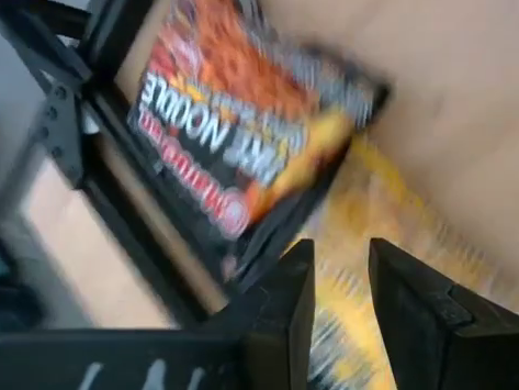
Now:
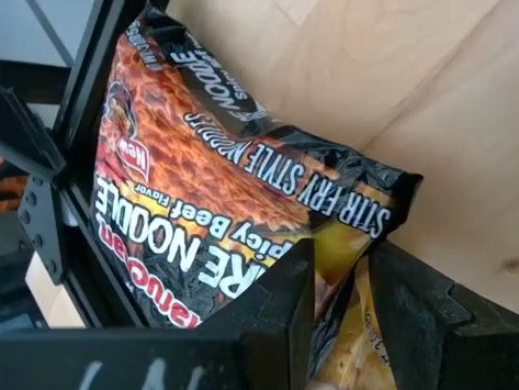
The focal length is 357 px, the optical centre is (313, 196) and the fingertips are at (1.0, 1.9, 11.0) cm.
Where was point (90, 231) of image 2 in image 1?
[114, 134]
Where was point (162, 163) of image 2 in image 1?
[212, 62]
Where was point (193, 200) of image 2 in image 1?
[231, 92]
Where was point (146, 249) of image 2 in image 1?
[183, 131]
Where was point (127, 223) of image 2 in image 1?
[171, 109]
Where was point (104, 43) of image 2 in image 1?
out of view
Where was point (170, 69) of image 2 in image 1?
out of view
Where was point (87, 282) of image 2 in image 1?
[103, 185]
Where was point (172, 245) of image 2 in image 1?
[207, 127]
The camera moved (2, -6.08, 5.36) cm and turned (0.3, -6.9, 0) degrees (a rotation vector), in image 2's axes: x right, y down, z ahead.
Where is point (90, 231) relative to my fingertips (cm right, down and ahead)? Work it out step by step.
Same point in image 1: (114, 134)
Lens distortion: small
Without the rotation = (114, 134) rotated by (-0.3, 6.9, 0) degrees = (167, 139)
Disparity in y = 139 - 231 = -92 px
Pixels from centre = 139 - 196 = -57 px
Depth = (focal length * move down - pixels from centre * move ahead) / disparity = (357 * (-6.08) - (-57) * 5.36) / (-92) = (-2170.56 - (-305.52)) / (-92) = -1865.04 / (-92) = 20.3 cm
Right of the camera: about -12.9 cm
Down from the camera: about 2.0 cm
Offset = (right, down, depth) - fingertips = (-12.9, 2.0, 20.3) - (1.0, 1.9, 11.0) = (-13.9, 0.1, 9.3) cm
If I closed now, would that point be between the fingertips? no
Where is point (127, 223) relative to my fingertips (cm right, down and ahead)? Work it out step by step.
Same point in image 1: (171, 109)
Lens distortion: small
Without the rotation = (171, 109) rotated by (-0.3, 6.9, 0) degrees = (219, 114)
Disparity in y = 114 - 223 = -109 px
Pixels from centre = 114 - 196 = -82 px
Depth = (focal length * move down - pixels from centre * move ahead) / disparity = (357 * (-6.08) - (-82) * 5.36) / (-109) = (-2170.56 - (-439.52)) / (-109) = -1731.04 / (-109) = 15.9 cm
Right of the camera = (x - centre x) * depth / focal length = (127 - 313) * 15.9 / 357 = -8.3 cm
Down from the camera = (y - centre y) * depth / focal length = (223 - 196) * 15.9 / 357 = 1.2 cm
Offset = (right, down, depth) - fingertips = (-8.3, 1.2, 15.9) - (1.0, 1.9, 11.0) = (-9.3, -0.7, 4.9) cm
If I closed now, would that point be between the fingertips? no
